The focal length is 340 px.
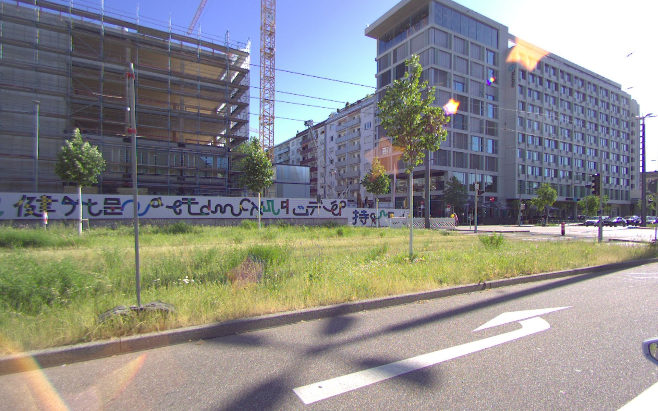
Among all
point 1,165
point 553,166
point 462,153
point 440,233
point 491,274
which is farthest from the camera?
point 553,166

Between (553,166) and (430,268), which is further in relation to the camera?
(553,166)

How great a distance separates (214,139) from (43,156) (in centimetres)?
2058

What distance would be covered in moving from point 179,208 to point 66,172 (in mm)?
14377

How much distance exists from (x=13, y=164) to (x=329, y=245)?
3558 cm

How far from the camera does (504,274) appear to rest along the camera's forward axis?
6.80m

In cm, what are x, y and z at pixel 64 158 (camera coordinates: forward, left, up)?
(1704, 1350, 243)

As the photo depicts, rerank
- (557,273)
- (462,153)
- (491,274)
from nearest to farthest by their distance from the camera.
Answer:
(491,274)
(557,273)
(462,153)

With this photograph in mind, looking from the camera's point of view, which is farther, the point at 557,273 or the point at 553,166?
the point at 553,166

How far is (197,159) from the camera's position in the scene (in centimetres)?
3838

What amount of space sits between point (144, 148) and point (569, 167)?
258 feet

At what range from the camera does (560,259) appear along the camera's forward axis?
362 inches

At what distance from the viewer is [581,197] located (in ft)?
203

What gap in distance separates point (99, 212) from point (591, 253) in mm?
33497

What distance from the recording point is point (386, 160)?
62.0 meters

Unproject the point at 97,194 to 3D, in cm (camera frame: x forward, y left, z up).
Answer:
(2894, 2011, 111)

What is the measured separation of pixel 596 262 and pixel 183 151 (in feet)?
130

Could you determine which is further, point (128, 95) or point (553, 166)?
point (553, 166)

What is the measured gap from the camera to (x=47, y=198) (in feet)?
90.0

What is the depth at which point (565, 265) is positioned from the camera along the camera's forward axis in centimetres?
810

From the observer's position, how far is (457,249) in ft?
38.0

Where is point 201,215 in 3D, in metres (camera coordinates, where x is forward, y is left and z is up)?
(32.13, 12.40, -0.71)

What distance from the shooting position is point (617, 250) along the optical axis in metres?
10.7
